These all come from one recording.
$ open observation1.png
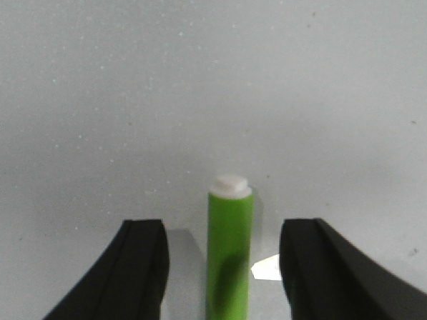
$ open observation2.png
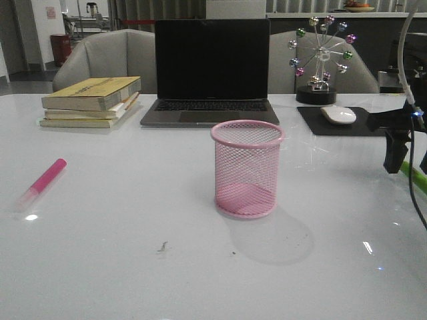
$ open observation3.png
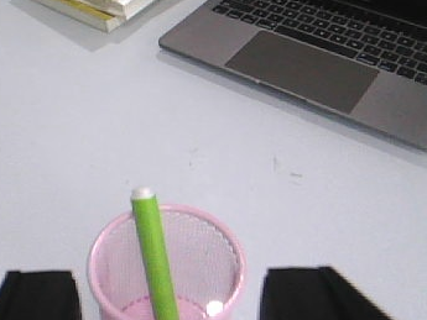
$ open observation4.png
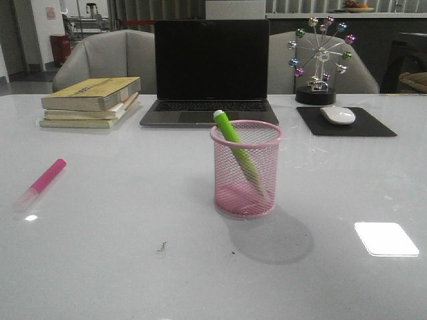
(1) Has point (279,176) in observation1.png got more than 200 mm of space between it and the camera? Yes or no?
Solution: No
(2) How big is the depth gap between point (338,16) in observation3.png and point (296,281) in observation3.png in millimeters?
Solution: About 605 mm
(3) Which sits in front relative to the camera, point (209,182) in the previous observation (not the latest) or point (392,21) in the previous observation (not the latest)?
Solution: Point (209,182) in the previous observation (not the latest)
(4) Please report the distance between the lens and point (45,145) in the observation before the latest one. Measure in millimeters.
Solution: About 542 mm
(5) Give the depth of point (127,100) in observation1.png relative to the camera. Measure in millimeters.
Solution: About 130 mm
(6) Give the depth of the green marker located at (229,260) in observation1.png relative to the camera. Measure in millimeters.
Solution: About 126 mm
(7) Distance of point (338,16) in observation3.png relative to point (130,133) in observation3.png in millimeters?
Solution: About 301 mm
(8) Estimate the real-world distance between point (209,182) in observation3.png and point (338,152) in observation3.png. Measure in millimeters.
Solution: About 124 mm
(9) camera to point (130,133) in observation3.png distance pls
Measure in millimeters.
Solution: About 563 mm
